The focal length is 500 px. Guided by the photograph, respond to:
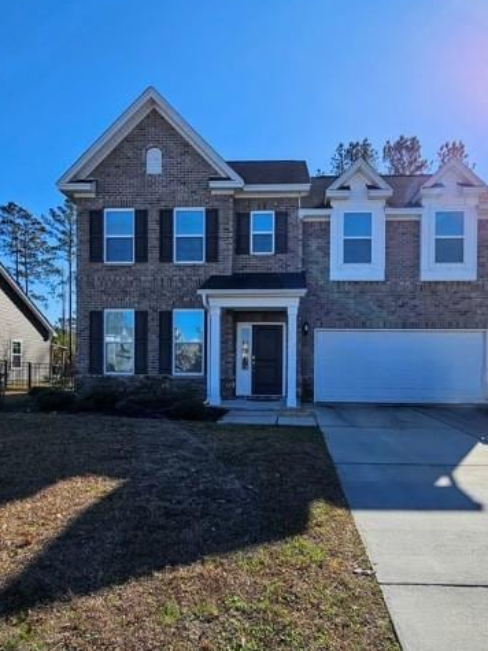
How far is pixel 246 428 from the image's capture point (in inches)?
369

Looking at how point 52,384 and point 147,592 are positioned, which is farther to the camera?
point 52,384

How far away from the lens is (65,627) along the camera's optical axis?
2.64 meters

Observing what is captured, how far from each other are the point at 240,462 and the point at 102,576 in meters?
3.34

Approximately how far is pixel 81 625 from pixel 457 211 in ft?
48.1

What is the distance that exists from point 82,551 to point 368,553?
7.04 feet

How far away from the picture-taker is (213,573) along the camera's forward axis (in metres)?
3.26

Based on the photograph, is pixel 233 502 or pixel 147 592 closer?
pixel 147 592

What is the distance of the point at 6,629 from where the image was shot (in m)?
2.63

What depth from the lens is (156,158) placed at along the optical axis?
601 inches

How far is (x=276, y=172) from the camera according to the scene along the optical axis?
16.1 m

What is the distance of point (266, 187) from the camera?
48.7 ft

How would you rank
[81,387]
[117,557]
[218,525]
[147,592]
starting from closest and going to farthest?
[147,592]
[117,557]
[218,525]
[81,387]

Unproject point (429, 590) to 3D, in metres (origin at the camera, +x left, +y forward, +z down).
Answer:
(-1.22, 3.09, 1.73)

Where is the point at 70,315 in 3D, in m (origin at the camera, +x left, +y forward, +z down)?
(14.84, 44.58, -0.66)

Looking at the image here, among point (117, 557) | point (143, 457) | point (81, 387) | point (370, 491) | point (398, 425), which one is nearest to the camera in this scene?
point (117, 557)

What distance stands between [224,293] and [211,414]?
3607 mm

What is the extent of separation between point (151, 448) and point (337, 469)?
2818 millimetres

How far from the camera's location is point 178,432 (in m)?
8.90

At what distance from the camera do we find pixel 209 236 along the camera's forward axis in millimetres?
14884

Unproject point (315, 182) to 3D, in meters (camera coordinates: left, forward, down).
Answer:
(-2.44, 17.34, -4.69)

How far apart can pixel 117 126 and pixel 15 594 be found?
1422 centimetres

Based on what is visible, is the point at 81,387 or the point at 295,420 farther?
the point at 81,387
